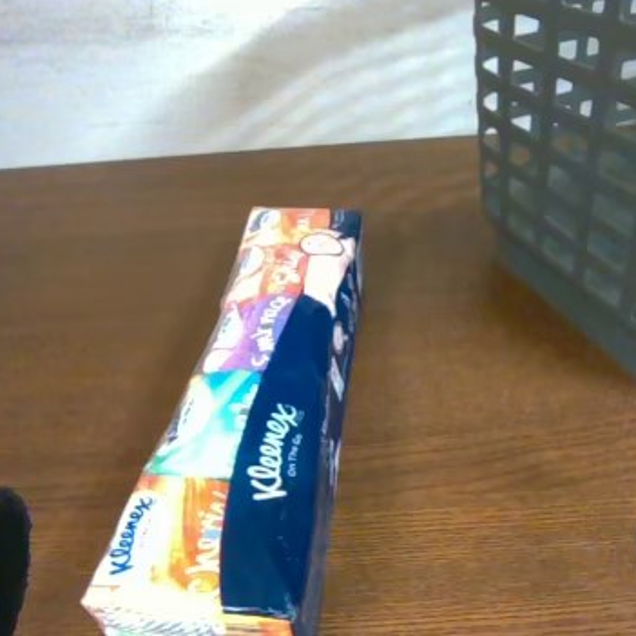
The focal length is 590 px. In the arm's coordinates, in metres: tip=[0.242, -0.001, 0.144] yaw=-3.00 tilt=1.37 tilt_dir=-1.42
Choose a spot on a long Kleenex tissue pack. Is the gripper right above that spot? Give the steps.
Long Kleenex tissue pack: pixel (258, 435)
Where the gripper would land: below the image
Offset right in the image ≈ -0.043 m
Offset up in the image ≈ 0.101 m
Image right, in the arm's axes = (cos(yaw), sin(yaw)) = (cos(-3.00), sin(-3.00)) = (-0.990, -0.141)
Image up, in the arm's axes = (-sin(yaw), cos(yaw)) = (0.141, -0.990)
Move = offset right × image right + offset up × image up = -0.043 × (-0.990, -0.141) + 0.101 × (0.141, -0.990) = (0.057, -0.094) m
New position = tip + move = (0.242, -0.001) + (0.057, -0.094) = (0.299, -0.095) m
Distance to move = √(0.057² + (-0.094)²) = 0.110 m
Lined up (within 0.02 m)? 0.110 ≥ 0.02, so no
